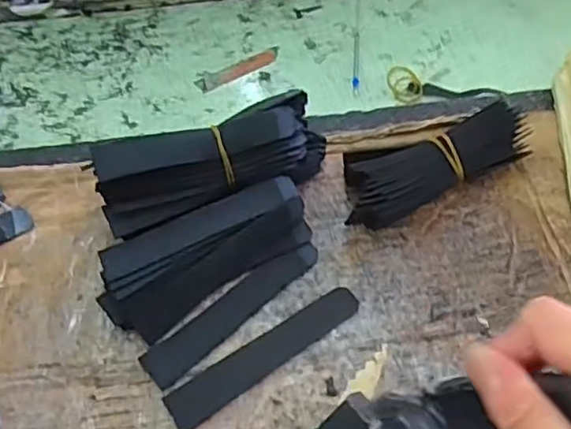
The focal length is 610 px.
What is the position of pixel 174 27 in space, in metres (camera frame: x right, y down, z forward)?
(-0.094, -0.159, 0.516)

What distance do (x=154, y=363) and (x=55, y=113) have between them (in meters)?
0.23

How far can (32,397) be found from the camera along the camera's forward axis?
0.31 metres

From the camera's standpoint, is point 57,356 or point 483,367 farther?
point 57,356

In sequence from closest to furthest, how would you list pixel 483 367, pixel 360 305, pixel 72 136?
pixel 483 367 → pixel 360 305 → pixel 72 136

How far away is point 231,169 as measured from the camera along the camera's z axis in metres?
0.36

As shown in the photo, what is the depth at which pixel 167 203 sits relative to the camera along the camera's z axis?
35.4 centimetres

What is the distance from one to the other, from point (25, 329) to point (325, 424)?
17.3 centimetres

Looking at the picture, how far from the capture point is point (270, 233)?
0.35 meters

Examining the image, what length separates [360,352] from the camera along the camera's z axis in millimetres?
332

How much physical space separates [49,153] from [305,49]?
22.3 centimetres

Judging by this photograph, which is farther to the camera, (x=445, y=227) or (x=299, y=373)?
(x=445, y=227)

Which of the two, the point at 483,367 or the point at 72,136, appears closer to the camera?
the point at 483,367

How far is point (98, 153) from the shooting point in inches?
13.29

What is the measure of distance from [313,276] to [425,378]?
8.4cm

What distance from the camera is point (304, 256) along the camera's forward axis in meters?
0.36

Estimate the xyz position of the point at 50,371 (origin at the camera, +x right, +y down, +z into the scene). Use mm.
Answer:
(-125, 84, 323)

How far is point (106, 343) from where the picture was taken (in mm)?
332

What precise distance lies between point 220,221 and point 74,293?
0.307 ft

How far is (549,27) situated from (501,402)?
1.279 feet

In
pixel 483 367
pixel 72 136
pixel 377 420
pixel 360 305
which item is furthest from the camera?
pixel 72 136

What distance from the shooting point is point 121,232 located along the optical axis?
1.137ft

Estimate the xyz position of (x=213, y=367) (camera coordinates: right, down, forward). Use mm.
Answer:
(-39, 82, 328)
